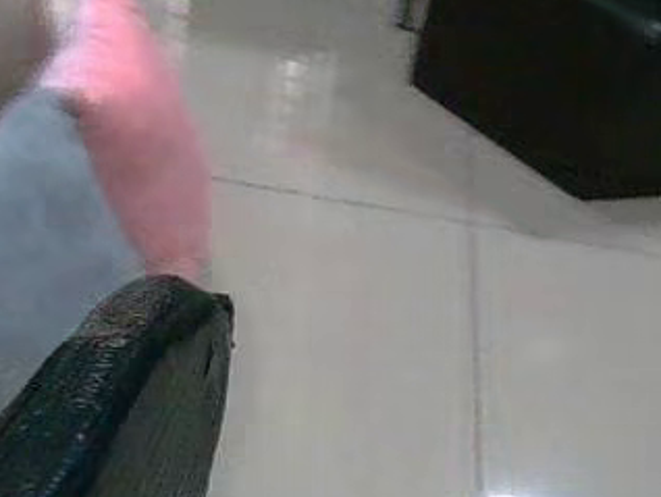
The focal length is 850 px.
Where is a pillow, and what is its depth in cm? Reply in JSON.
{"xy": [115, 80], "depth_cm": 76.6}
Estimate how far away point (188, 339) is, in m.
0.085
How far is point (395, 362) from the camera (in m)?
1.044
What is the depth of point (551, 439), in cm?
101.9
